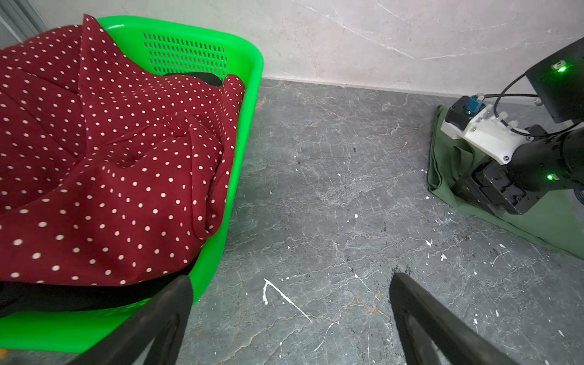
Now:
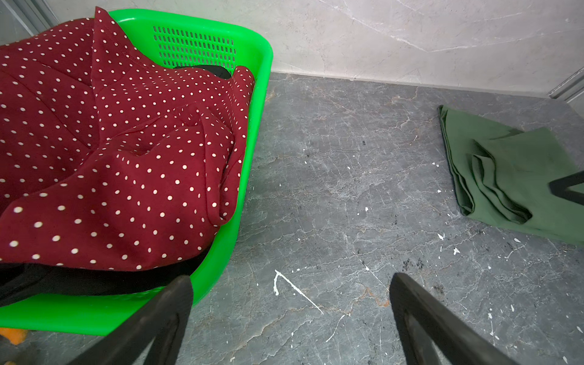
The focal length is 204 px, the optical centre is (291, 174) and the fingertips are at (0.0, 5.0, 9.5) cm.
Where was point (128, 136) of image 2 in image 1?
[115, 146]
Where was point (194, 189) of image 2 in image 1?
[180, 201]
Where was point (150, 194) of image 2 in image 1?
[135, 208]
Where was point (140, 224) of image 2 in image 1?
[125, 238]
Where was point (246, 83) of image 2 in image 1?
[236, 92]
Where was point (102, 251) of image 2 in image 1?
[85, 267]
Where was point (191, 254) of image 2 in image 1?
[177, 267]
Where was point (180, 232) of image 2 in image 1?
[166, 246]
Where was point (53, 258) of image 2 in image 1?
[33, 276]
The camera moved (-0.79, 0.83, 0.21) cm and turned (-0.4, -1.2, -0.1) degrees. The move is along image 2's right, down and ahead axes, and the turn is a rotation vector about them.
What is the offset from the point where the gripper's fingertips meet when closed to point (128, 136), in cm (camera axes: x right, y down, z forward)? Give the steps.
In image 1: (115, 146)
Lens distortion: small
With the camera's turn undone = (115, 146) rotated by (0.4, 1.2, 0.1) degrees = (122, 145)
Disparity in y = 145 - 136 = 9 px, too small to triangulate
Depth ≈ 23.6 cm
Right of the camera ≈ -18.9 cm
Down from the camera ≈ -4.1 cm
From the fingertips = (right, down, depth) - fingertips = (-18.9, -4.1, 23.6) - (0.0, 5.0, 9.5) = (-18.9, -9.1, 14.1) cm
Between the fingers? no
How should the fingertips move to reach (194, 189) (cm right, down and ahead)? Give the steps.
In image 1: (180, 201)
Lens distortion: small, but non-square pixels can throw off triangulation
Depth ≈ 16.5 cm
Right of the camera = (x - centre x) × depth / focal length = (194 - 291) × 16.5 / 204 = -7.8 cm
Down from the camera = (y - centre y) × depth / focal length = (189 - 174) × 16.5 / 204 = 1.2 cm
From the fingertips = (right, down, depth) - fingertips = (-7.8, 1.2, 16.5) - (0.0, 5.0, 9.5) = (-7.8, -3.8, 7.0) cm
Between the fingers? no
